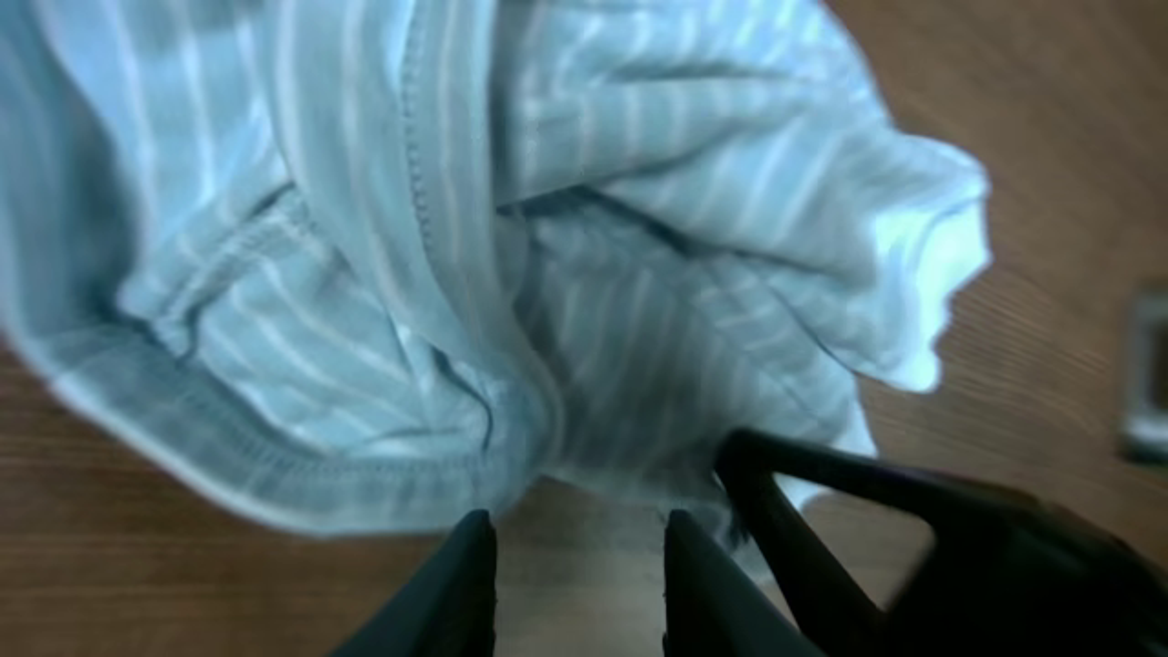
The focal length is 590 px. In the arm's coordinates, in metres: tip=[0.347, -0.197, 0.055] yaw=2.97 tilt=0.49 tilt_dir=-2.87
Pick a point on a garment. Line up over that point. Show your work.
Garment: pixel (444, 247)
Where the gripper would land: (487, 422)
Offset right in the image ≈ -0.012 m
Offset up in the image ≈ 0.044 m
Image right, in the arm's axes = (cos(yaw), sin(yaw)) = (cos(2.97), sin(2.97)) = (-0.985, 0.171)
Image up, in the arm's axes = (-sin(yaw), cos(yaw)) = (-0.171, -0.985)
Move = offset right × image right + offset up × image up = -0.012 × (-0.985, 0.171) + 0.044 × (-0.171, -0.985) = (0.004, -0.045) m
Goal = tip + move = (0.347, -0.197) + (0.004, -0.045) = (0.351, -0.242) m
Length of the move = √(0.004² + (-0.045)²) = 0.045 m
Lined up to begin with (within 0.02 m)? 0.045 ≥ 0.02, so no
